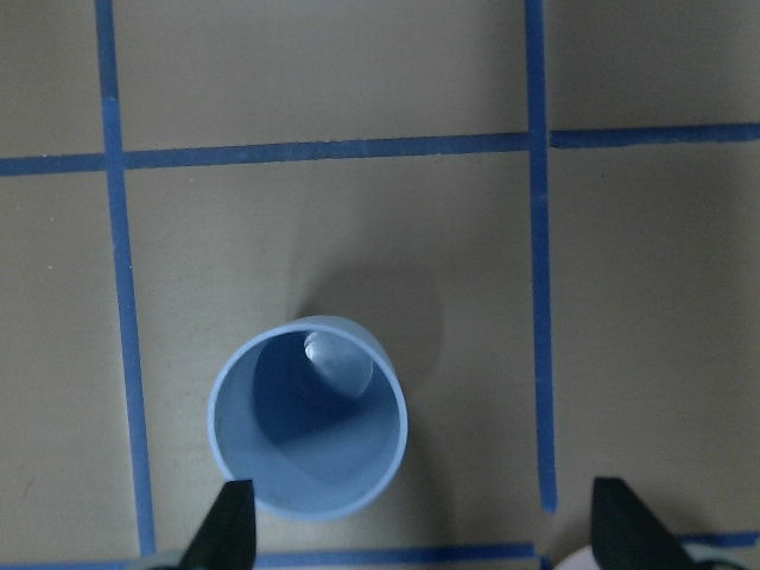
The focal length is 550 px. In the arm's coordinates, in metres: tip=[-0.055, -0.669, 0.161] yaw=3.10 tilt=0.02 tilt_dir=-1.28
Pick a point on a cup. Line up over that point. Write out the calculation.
Cup: pixel (310, 416)
Where the gripper would land: (406, 362)
Offset right in the picture: about -0.054 m
Offset up in the picture: about -0.026 m
Picture right, in the arm's axes = (cos(yaw), sin(yaw)) = (cos(3.10), sin(3.10)) = (-0.999, 0.042)
Picture up, in the arm's axes = (-sin(yaw), cos(yaw)) = (-0.042, -0.999)
Move = offset right * picture right + offset up * picture up = -0.054 * (-0.999, 0.042) + (-0.026) * (-0.042, -0.999) = (0.055, 0.024) m
Goal = tip + move = (-0.055, -0.669) + (0.055, 0.024) = (0.000, -0.645) m
Distance to move = sqrt(0.055^2 + 0.024^2) = 0.060 m
Already lined up (within 0.02 m)? 0.060 >= 0.02, so no
